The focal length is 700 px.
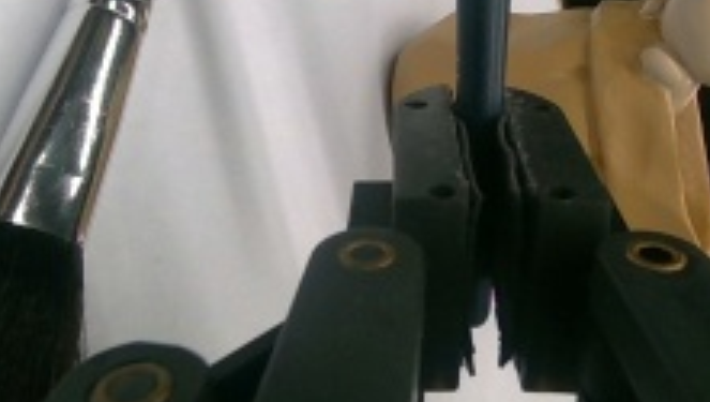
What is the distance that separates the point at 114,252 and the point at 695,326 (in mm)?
94

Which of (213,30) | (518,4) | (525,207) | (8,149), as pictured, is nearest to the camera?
(525,207)

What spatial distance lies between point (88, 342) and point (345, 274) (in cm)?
6.6

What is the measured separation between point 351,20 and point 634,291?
143 mm

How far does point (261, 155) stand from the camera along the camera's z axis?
0.156 m

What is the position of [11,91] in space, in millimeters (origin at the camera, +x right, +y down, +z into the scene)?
(-52, -17, 110)

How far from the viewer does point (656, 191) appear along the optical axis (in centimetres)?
16.8

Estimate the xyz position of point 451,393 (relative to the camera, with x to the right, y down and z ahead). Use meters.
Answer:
(0.030, 0.059, 0.220)

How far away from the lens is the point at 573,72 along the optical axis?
0.172 meters

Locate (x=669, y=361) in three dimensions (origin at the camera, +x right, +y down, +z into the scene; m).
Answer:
(0.026, 0.013, 0.056)

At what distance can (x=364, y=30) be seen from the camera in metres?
0.198

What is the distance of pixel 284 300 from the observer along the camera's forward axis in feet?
0.518

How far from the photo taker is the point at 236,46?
0.152 m

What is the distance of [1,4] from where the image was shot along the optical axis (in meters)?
0.109

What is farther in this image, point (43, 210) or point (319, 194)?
point (319, 194)

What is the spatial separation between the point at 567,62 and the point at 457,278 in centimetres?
11.3

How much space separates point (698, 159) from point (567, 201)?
16.5cm

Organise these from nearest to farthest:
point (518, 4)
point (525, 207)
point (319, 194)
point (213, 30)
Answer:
point (525, 207), point (213, 30), point (319, 194), point (518, 4)

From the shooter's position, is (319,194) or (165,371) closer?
(165,371)

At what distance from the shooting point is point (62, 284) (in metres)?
0.099

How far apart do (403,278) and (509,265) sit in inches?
0.87

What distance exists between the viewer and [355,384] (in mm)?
54

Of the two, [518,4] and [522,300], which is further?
[518,4]
